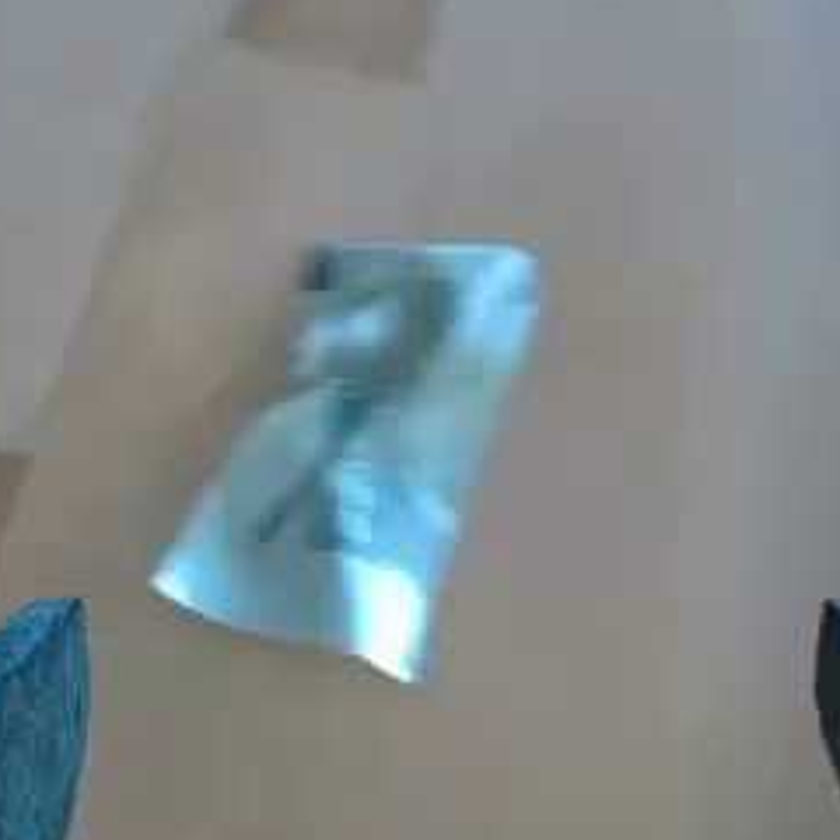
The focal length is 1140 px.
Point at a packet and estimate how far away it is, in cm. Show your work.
Pixel: (362, 453)
Endpoints: (283, 634), (415, 243)
Size in pixels = √((415 - 283)² + (634 - 243)²) = 413 px
Actual size ≈ 5.8 cm
Depth = focal length · actual size / size in pixels = 1140 · 5.8 / 413 = 16.0 cm
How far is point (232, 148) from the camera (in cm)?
16.9
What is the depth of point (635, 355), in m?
0.163
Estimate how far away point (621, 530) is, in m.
0.154
